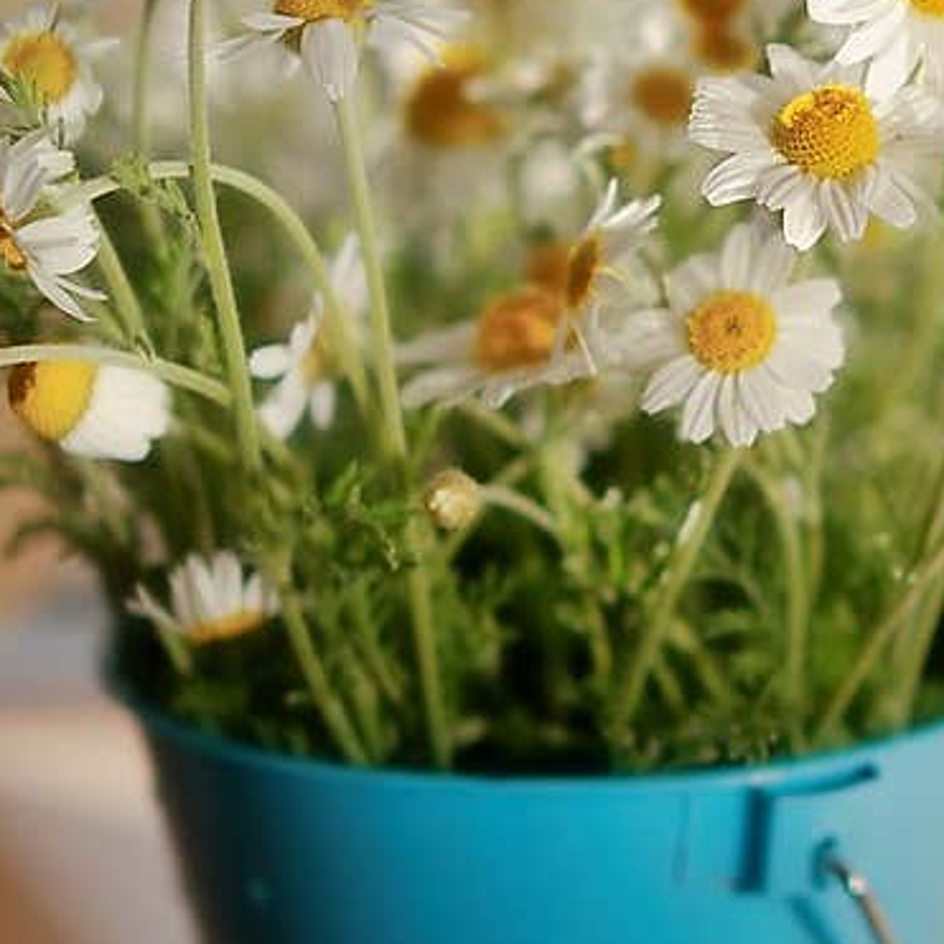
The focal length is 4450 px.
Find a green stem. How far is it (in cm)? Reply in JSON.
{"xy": [398, 418], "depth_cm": 60.3}
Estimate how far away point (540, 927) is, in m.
0.631
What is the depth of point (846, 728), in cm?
65.5
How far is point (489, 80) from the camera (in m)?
0.653
